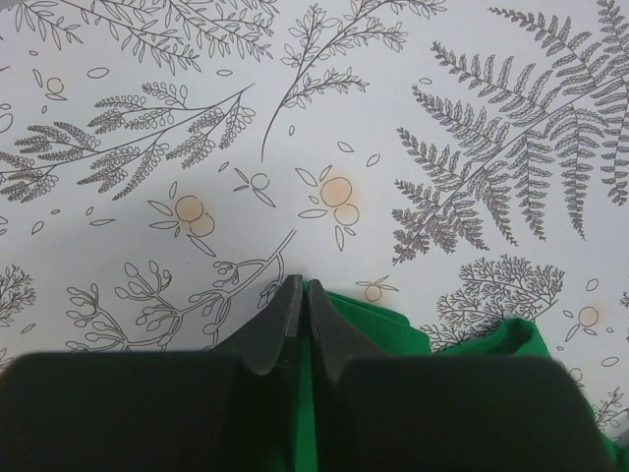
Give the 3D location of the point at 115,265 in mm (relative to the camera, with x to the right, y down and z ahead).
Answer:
(-73, 10, 147)

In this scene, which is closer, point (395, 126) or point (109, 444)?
point (109, 444)

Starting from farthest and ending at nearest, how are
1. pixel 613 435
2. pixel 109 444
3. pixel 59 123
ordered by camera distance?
pixel 613 435 → pixel 59 123 → pixel 109 444

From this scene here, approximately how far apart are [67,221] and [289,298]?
93 millimetres

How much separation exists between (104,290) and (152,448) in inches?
5.32

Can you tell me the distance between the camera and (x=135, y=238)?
0.148 m

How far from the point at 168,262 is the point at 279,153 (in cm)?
6.0

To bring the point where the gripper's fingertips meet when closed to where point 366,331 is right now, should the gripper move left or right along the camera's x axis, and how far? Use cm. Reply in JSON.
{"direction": "right", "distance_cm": 2.4}

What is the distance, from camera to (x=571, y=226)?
0.162m

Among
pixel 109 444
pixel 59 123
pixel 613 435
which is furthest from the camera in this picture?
pixel 613 435

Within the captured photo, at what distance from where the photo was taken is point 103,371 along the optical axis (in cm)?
3.3

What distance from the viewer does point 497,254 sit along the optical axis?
159 millimetres

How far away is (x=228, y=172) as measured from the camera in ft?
0.490

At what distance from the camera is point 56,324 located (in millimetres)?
146

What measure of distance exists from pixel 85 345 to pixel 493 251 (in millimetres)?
168

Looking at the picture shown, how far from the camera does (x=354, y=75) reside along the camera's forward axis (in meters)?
0.152

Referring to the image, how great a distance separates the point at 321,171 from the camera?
0.500 feet

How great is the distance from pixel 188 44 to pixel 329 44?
0.179 ft

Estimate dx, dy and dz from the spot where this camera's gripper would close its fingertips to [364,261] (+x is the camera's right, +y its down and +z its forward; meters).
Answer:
(0.024, -0.009, 0.006)

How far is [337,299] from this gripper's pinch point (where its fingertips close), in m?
0.015

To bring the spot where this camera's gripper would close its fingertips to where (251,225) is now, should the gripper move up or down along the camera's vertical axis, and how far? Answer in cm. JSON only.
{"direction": "up", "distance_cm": 2.3}

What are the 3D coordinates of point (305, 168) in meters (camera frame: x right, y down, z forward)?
(-0.001, -0.028, 0.152)

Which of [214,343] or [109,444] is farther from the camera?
[214,343]

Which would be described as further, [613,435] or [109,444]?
[613,435]

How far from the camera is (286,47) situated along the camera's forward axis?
5.88 inches

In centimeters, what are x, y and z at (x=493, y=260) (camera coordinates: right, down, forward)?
(7.8, 0.9, 15.9)

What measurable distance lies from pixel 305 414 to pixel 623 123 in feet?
0.587
